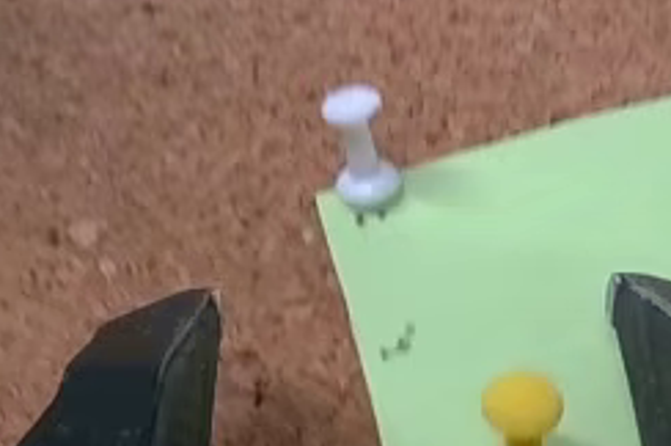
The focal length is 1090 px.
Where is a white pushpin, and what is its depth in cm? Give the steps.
Location: (367, 185)
Edges: (350, 85), (373, 210)
Apparent size = √((373 - 350)² + (210 - 85)²) = 127 px
Real size ≈ 1.5 cm
Distance = focal length · real size / apparent size = 1090 · 1.5 / 127 = 12.9 cm
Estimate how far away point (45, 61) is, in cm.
15.9
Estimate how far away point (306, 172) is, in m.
0.135
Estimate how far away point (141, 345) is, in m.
0.094
